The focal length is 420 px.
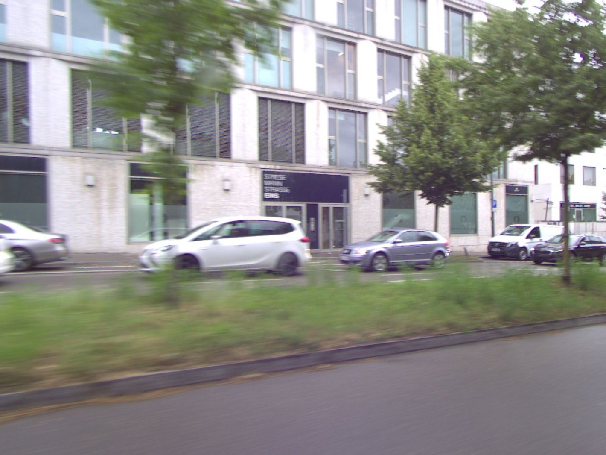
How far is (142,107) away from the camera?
5.32 meters

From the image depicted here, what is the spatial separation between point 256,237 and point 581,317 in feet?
25.8

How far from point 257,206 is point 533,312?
673 inches

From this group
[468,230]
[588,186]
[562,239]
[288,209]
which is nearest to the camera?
[562,239]

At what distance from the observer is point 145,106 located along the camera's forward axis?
17.5ft

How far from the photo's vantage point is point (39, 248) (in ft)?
41.0

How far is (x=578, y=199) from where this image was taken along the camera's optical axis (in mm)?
41993

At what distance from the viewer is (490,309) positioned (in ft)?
21.9

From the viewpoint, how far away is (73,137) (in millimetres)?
19409

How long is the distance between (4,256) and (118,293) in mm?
5505

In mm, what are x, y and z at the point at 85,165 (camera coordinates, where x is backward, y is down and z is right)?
(-19219, -2572, -9376)

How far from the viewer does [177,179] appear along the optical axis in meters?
5.56

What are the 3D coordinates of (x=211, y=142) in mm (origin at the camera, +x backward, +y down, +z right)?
(-21865, -4169, -4587)

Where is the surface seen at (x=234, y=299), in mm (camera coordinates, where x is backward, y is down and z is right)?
(-6132, 989, -968)

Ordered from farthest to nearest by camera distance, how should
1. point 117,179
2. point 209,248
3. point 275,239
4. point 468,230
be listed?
point 468,230
point 117,179
point 275,239
point 209,248

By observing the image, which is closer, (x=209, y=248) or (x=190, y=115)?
(x=190, y=115)

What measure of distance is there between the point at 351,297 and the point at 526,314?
2.87 metres

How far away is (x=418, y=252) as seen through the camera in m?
14.4

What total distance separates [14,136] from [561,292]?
2066 cm

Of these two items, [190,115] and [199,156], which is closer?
[190,115]

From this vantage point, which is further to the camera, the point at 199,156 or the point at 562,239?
the point at 199,156

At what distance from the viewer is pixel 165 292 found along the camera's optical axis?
20.8ft

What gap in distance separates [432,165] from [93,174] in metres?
14.7
